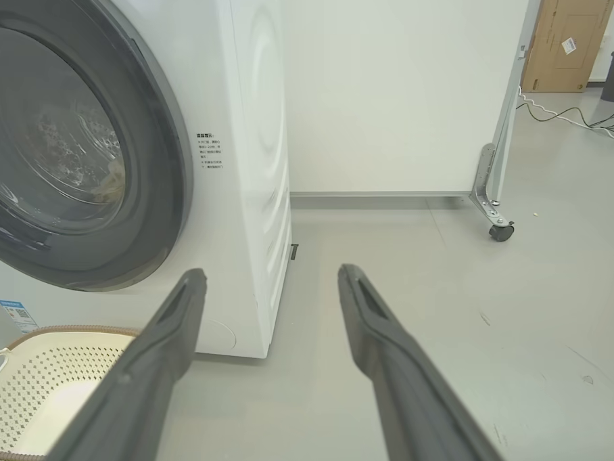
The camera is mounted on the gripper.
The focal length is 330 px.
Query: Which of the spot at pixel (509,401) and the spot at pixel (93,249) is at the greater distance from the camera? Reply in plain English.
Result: It's the spot at pixel (509,401).
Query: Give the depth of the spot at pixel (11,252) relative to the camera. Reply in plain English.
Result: The depth is 49.7 cm.
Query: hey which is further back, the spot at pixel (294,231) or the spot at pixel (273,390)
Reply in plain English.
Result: The spot at pixel (294,231), I'd say.
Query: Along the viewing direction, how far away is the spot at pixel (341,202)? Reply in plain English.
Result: 122.8 cm from the camera.
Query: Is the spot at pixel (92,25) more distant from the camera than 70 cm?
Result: no
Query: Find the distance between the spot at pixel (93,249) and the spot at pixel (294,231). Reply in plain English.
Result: The distance is about 65.1 cm.
